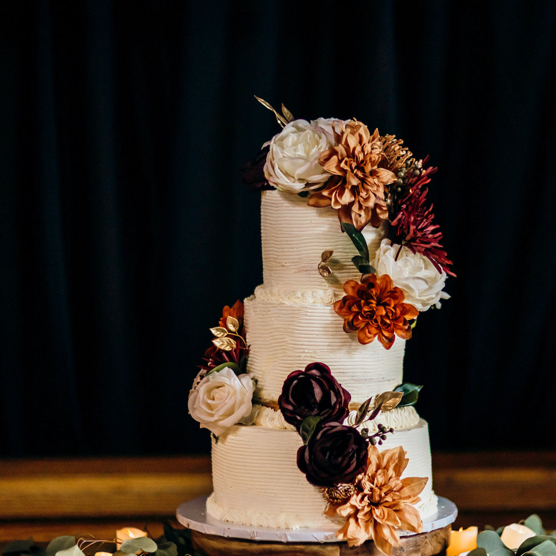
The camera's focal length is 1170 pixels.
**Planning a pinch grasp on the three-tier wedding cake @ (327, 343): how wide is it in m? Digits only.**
0.22

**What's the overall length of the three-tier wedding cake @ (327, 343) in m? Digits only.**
0.48

